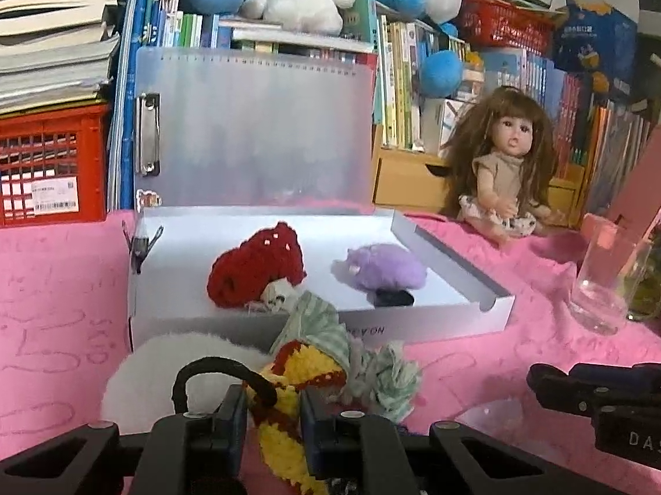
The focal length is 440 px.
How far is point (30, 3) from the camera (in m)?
0.35
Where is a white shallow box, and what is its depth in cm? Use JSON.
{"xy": [163, 295], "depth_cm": 33.9}
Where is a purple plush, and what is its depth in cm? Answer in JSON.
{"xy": [376, 266], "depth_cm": 35.7}
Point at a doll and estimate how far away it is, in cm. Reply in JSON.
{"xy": [503, 153], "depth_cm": 57.1}
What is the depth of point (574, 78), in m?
0.65
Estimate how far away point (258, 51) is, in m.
0.49
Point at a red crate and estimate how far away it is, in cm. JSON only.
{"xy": [31, 148], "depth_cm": 44.1}
